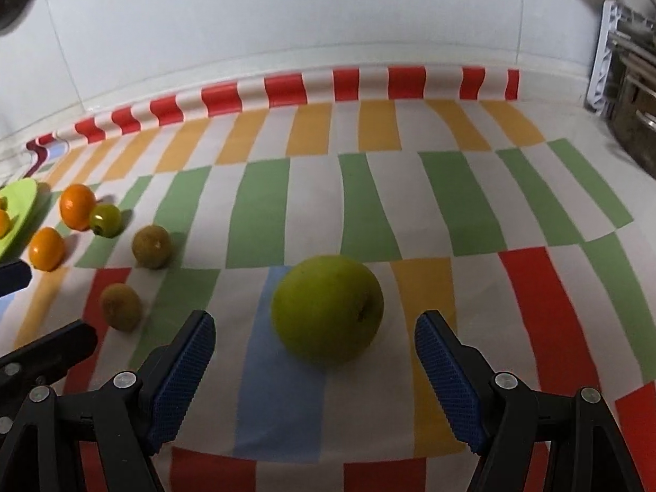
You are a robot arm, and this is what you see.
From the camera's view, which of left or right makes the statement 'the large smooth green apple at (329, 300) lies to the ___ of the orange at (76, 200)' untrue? Left
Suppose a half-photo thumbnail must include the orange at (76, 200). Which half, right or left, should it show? Left
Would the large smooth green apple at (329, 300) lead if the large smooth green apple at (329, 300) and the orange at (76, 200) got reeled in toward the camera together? Yes
